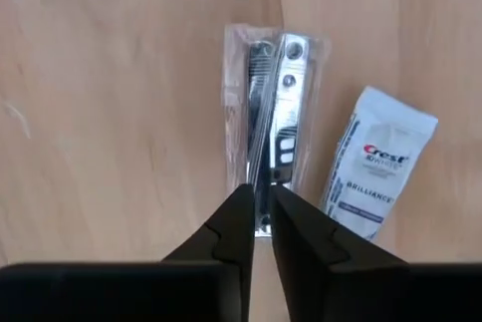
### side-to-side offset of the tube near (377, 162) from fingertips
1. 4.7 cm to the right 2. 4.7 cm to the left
1

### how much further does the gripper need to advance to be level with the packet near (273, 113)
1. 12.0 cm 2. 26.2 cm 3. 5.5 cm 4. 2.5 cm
4

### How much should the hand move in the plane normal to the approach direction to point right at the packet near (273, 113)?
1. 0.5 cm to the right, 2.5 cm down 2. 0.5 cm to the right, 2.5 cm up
2

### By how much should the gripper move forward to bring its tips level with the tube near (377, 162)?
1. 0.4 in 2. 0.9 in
2

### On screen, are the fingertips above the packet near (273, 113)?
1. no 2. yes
1

